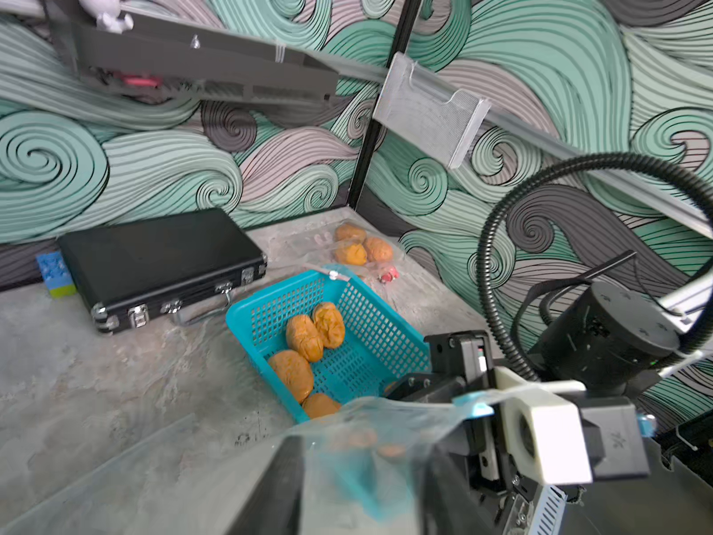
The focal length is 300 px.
depth reading for the point at (239, 377) = 0.497 meters
depth reading for the point at (412, 134) = 0.792 meters
depth reading for the point at (55, 369) = 0.427 meters
